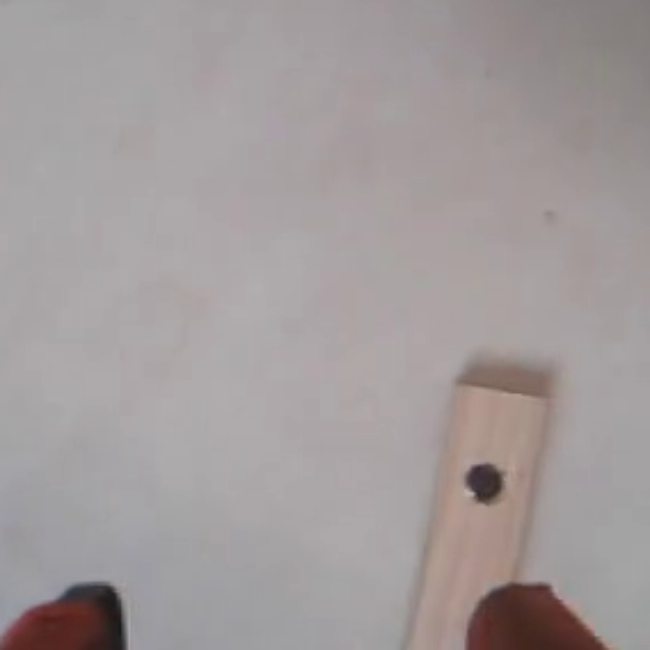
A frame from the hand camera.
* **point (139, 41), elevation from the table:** 0.0 cm.
